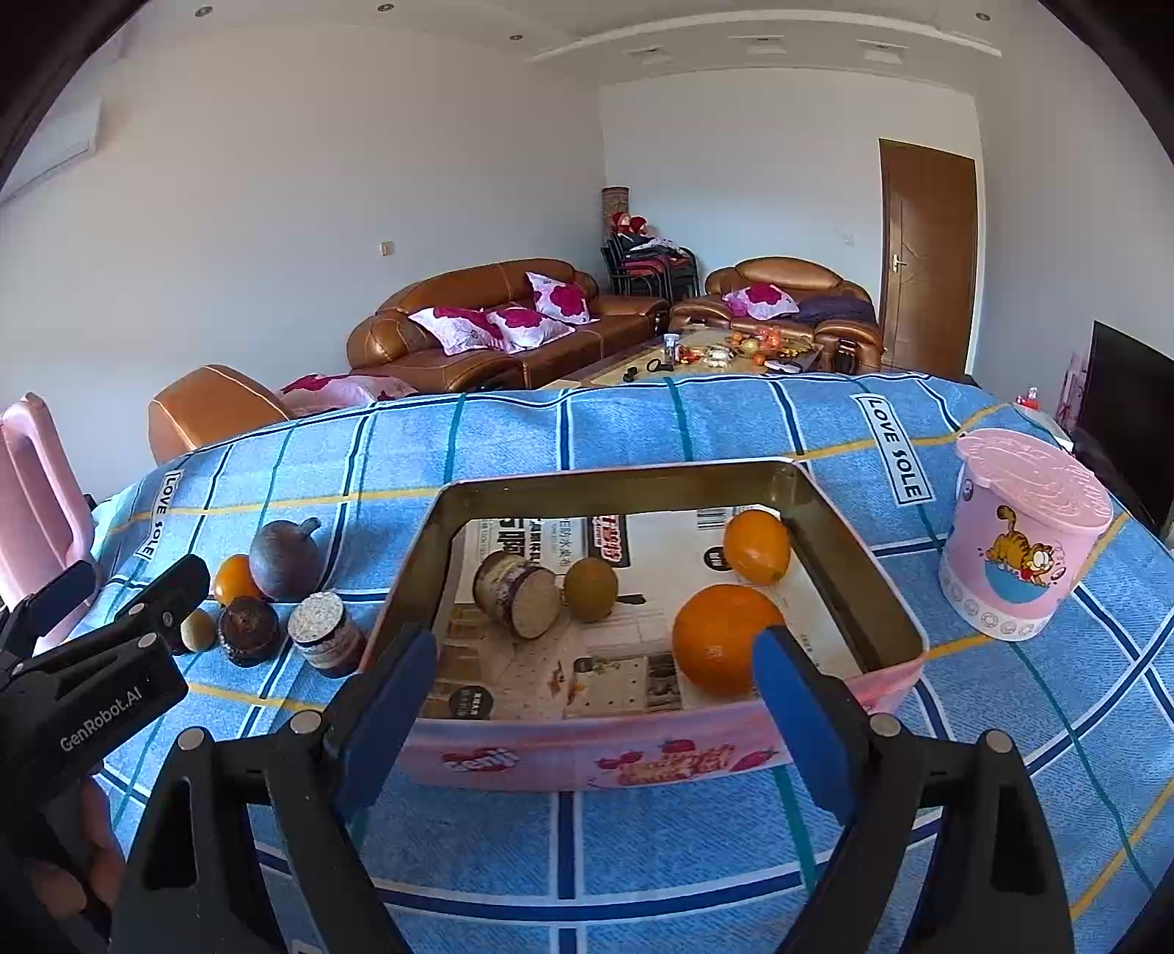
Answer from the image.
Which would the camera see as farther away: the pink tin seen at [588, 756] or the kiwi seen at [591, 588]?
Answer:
The kiwi.
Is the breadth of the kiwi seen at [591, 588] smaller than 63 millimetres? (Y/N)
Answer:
Y.
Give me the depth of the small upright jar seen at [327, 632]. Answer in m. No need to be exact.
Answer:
~0.17 metres.
